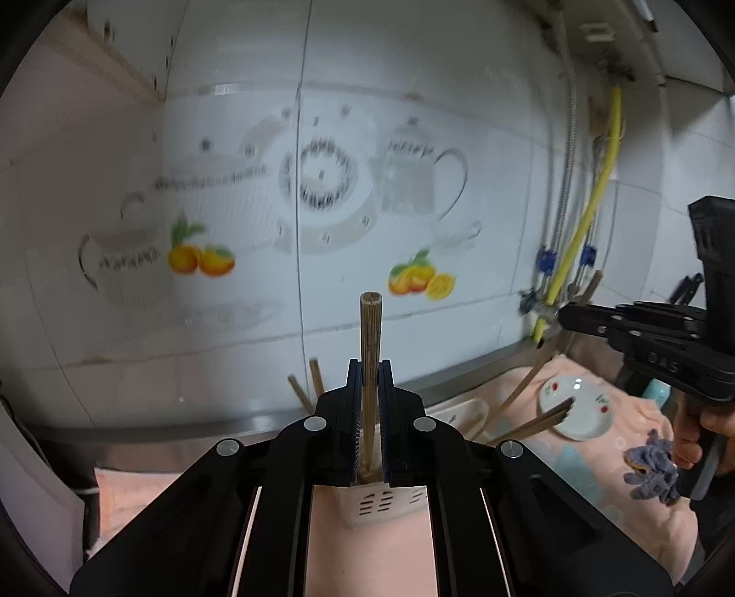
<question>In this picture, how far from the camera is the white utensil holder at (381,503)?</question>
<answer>~24.9 centimetres.</answer>
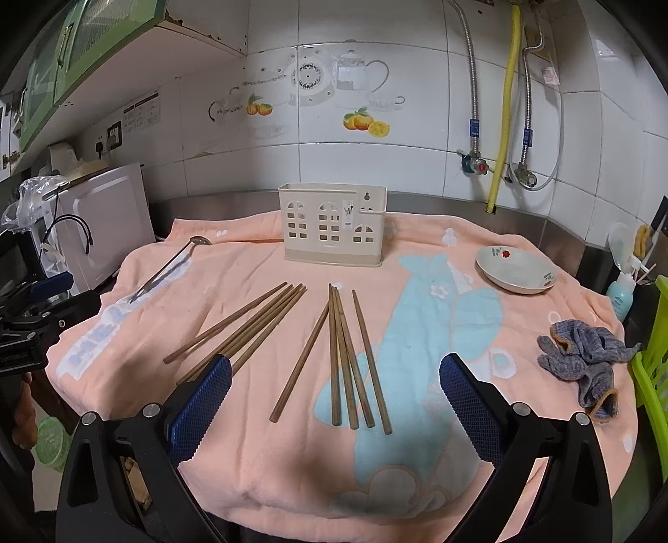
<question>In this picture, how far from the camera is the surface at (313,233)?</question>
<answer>~46.3 centimetres.</answer>
